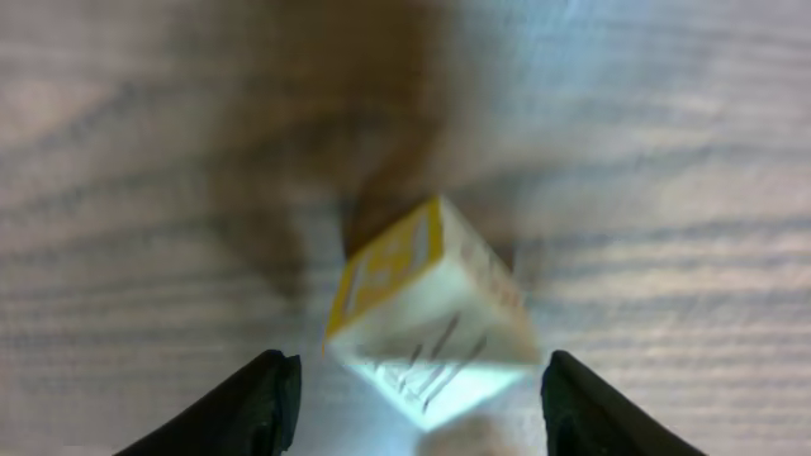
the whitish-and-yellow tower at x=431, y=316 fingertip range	31 mm
